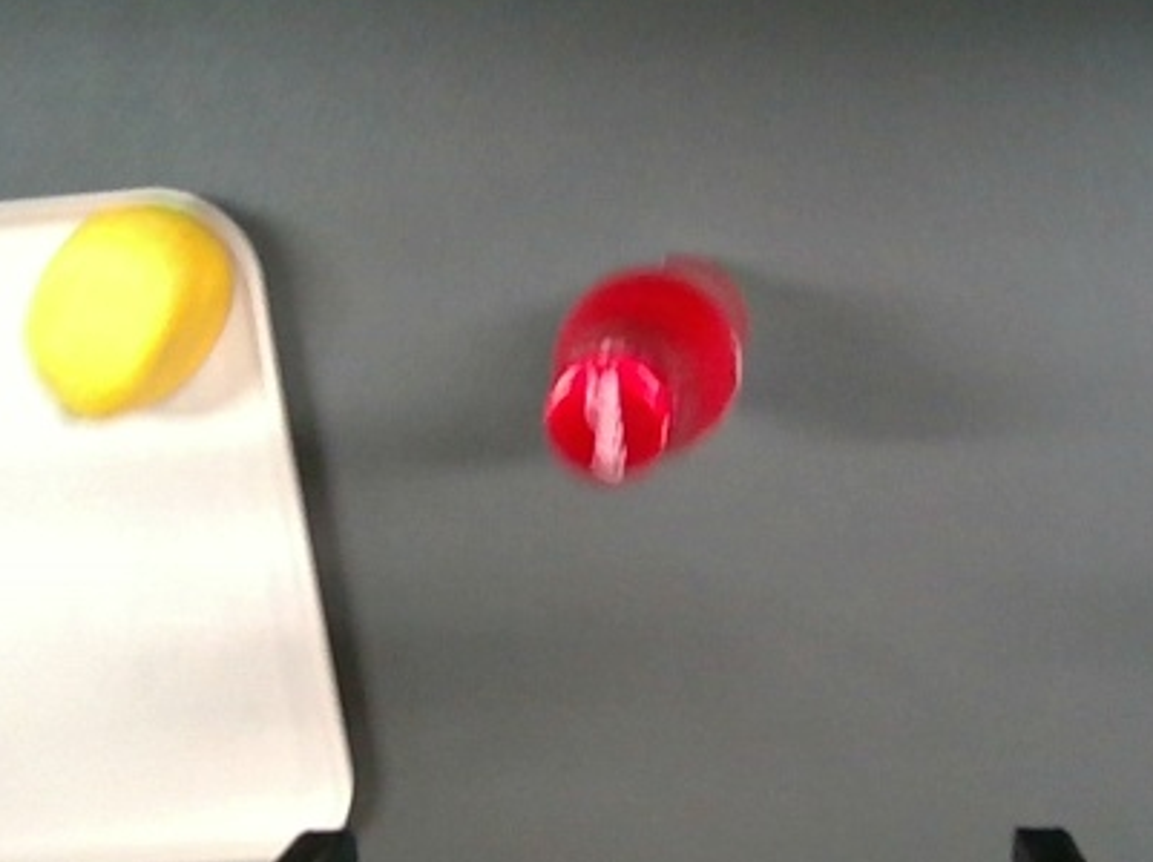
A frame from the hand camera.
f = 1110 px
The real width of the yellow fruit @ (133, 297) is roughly 7.0 cm.
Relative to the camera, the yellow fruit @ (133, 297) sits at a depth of 34.7 cm.
